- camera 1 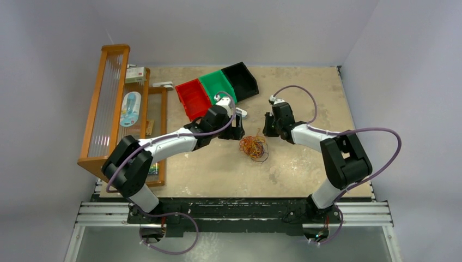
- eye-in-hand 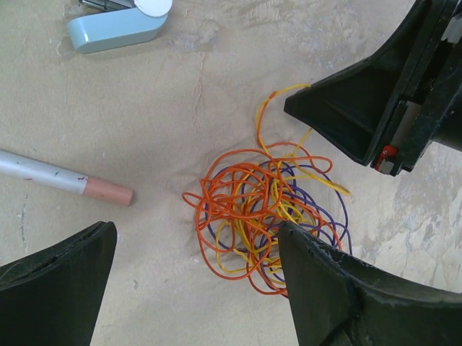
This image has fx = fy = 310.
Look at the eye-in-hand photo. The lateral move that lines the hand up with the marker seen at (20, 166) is 4.3 in left.
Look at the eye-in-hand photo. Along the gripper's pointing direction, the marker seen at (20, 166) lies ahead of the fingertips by 1.9 in.
